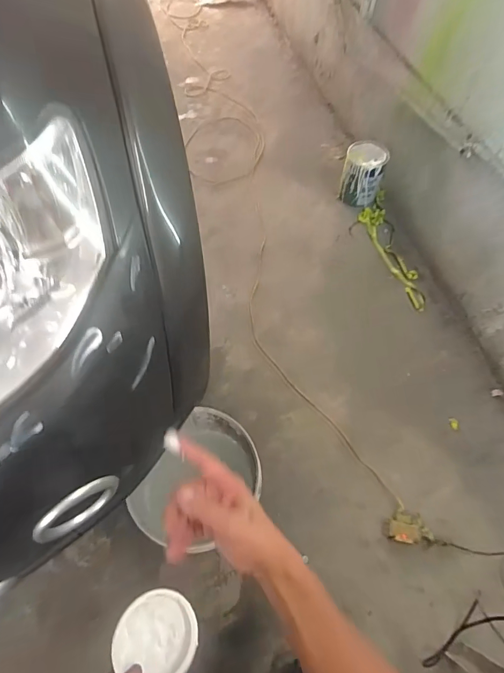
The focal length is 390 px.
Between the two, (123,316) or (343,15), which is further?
(343,15)

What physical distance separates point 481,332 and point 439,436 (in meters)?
0.358

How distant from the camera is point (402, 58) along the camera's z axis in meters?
1.275

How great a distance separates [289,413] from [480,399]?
577mm

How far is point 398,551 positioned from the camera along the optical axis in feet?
3.327

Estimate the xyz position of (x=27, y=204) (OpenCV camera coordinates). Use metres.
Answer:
(-0.236, -0.139, 0.405)

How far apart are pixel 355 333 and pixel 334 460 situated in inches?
17.24

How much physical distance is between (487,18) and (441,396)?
98.5 centimetres

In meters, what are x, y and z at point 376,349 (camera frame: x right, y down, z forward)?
(0.420, 0.044, 1.299)

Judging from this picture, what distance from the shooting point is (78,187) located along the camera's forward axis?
39.8cm

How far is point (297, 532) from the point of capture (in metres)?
1.057

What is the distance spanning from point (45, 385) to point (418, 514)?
101.5 centimetres

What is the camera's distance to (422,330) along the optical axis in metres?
1.317

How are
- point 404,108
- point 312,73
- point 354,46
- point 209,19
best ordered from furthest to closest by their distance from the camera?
point 209,19
point 312,73
point 354,46
point 404,108

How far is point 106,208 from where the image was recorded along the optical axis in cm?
40.8

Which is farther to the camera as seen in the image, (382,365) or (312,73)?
(312,73)

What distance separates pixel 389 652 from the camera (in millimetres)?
900

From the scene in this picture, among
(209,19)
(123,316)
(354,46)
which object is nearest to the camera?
(123,316)

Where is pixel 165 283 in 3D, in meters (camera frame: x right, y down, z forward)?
(-0.112, -0.070, 0.503)

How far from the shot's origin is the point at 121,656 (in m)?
0.470

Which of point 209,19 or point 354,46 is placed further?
point 209,19

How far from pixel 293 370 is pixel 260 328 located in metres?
0.184

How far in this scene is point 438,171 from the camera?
1.245 metres
